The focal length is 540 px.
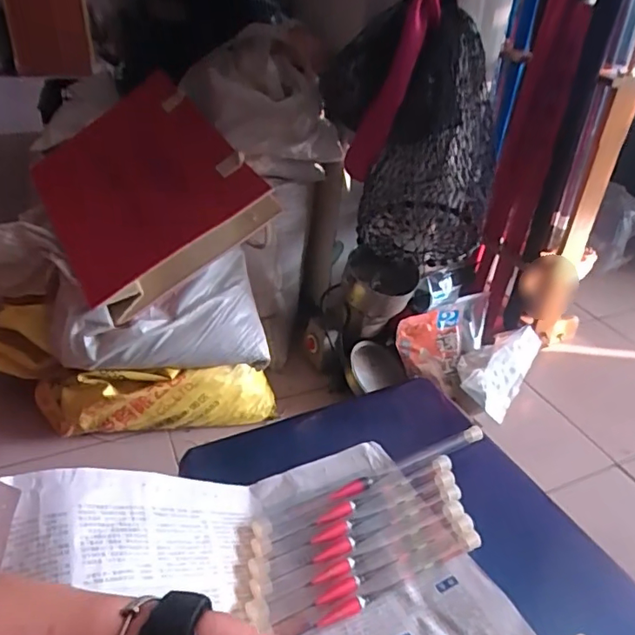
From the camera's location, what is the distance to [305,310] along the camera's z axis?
131.8 centimetres

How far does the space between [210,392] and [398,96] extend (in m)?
0.66

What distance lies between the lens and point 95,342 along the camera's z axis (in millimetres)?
895

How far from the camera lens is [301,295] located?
1.32m

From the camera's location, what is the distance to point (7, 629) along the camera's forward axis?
0.25 meters

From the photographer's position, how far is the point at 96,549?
0.34 meters

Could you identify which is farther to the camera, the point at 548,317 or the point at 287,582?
the point at 548,317

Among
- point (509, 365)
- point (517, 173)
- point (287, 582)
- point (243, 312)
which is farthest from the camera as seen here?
point (517, 173)

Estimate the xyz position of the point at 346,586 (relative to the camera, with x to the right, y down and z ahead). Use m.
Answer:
(0.022, 0.207, 0.417)

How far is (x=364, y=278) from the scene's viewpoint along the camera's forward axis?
1.16 m

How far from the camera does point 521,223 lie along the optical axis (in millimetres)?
1245

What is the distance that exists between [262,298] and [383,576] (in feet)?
2.92

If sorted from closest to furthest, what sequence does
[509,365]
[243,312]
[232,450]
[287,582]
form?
1. [287,582]
2. [232,450]
3. [243,312]
4. [509,365]

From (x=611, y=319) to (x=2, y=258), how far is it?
4.932 feet

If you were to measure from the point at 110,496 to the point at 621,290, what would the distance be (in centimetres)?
167.1

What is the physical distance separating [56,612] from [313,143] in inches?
36.39

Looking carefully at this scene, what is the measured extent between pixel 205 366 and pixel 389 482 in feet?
1.79

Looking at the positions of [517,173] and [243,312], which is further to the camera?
[517,173]

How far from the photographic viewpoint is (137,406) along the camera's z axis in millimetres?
953

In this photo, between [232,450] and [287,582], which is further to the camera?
[232,450]

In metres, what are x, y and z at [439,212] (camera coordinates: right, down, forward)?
(0.253, -0.217, 1.122)

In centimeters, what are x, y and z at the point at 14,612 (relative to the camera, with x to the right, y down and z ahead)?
(-14.1, 13.7, 25.2)

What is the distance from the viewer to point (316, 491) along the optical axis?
1.619ft
